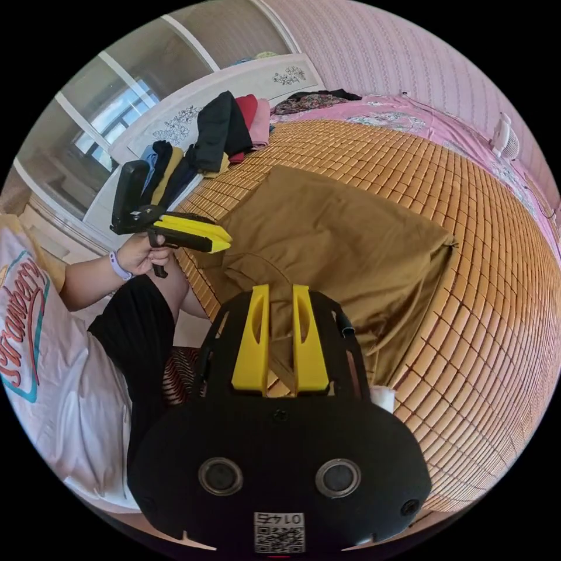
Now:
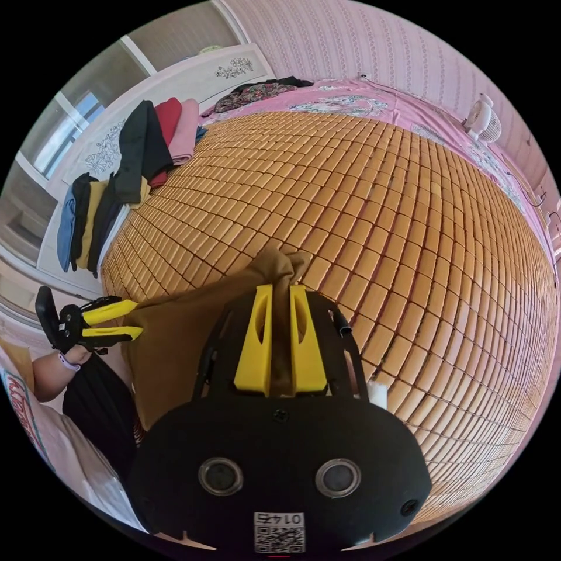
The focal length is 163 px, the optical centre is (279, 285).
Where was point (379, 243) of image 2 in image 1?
[416, 208]
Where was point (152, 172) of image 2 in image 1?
[233, 150]
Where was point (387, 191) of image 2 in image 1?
[421, 182]
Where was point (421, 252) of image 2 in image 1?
[443, 217]
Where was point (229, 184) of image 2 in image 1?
[309, 166]
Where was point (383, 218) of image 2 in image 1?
[418, 196]
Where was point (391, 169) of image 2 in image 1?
[424, 170]
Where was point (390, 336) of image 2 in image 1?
[428, 255]
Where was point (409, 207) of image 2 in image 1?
[436, 192]
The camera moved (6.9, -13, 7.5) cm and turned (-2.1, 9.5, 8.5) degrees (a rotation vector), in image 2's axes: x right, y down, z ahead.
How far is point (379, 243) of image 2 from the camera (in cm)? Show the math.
In image 1: (416, 208)
Lens distortion: too large to triangulate
Depth by eye ≈ 17.1 cm
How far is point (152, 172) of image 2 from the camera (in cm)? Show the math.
In image 1: (233, 150)
Lens distortion: too large to triangulate
Depth by eye ≈ 32.0 cm
